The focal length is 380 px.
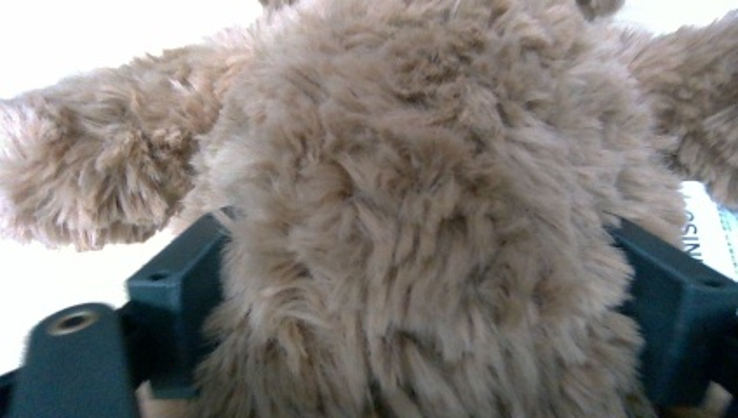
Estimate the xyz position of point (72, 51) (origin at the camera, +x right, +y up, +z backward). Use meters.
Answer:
(-0.183, 0.097, -0.231)

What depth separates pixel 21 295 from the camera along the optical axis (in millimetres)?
175

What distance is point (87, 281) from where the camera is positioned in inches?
6.77

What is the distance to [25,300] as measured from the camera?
17.3 centimetres

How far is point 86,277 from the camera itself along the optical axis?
17.3 centimetres

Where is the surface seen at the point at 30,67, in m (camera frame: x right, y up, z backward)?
(-0.208, 0.087, -0.232)

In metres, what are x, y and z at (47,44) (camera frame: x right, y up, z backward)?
(-0.202, 0.104, -0.237)

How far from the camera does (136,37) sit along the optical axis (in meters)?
0.23

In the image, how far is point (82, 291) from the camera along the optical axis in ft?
0.56

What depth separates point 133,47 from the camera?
0.22m

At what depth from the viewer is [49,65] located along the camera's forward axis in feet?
0.75

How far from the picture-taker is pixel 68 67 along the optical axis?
226 millimetres
